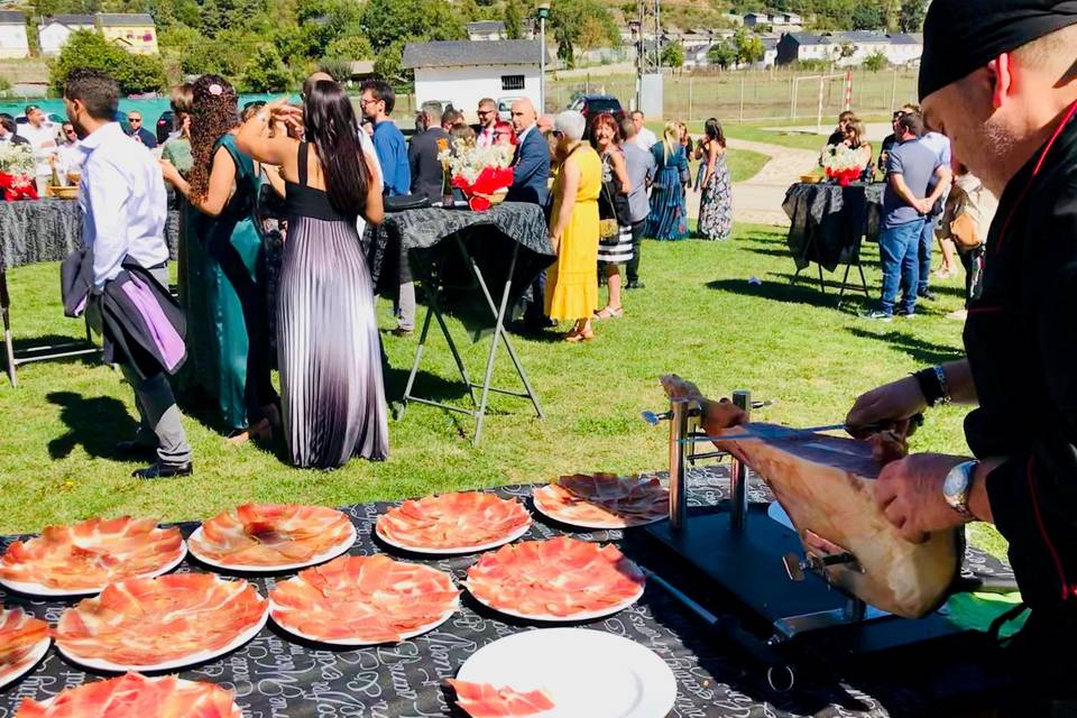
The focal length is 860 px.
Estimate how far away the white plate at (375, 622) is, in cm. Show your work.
Opposite edges: (269, 611), (458, 607)
True size ~ 37.9 cm
Apparent size = sqrt((458 - 269)**2 + (611 - 607)**2) = 189 px
Distance = focal length * true size / apparent size = 860 * 37.9 / 189 = 172.5 cm
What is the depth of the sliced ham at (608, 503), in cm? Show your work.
Opposite edges: (532, 500), (669, 500)
True size ~ 37.5 cm
Apparent size = 669 - 532 = 137 px
Distance = focal length * true size / apparent size = 860 * 37.5 / 137 = 235.4 cm
